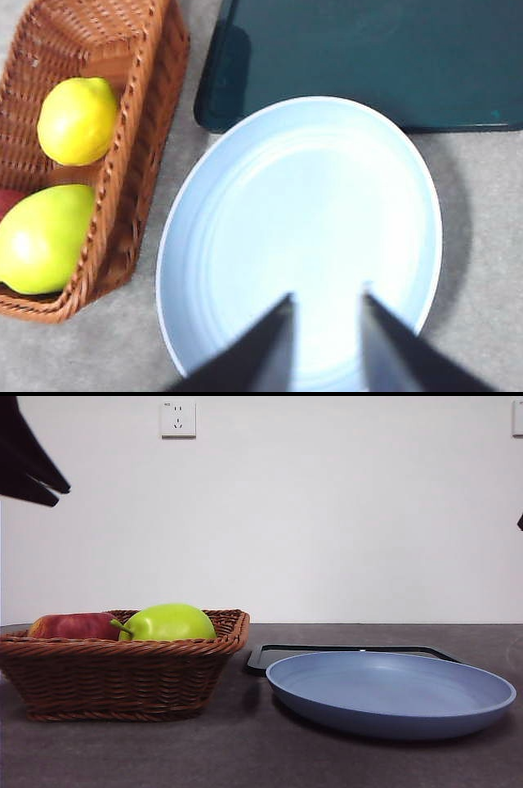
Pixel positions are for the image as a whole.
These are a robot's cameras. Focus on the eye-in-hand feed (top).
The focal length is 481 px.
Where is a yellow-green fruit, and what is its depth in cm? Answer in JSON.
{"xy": [39, 238], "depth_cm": 32.4}
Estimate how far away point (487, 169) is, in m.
0.27
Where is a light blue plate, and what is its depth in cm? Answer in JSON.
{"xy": [299, 234], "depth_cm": 31.7}
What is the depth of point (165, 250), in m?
0.33
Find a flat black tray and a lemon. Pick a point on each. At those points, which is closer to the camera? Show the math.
Flat black tray: pixel (406, 30), depth: about 31.9 cm
Lemon: pixel (77, 120), depth: about 37.2 cm
Comparison: 31.9 < 37.2
Closer: flat black tray
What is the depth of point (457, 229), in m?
0.27
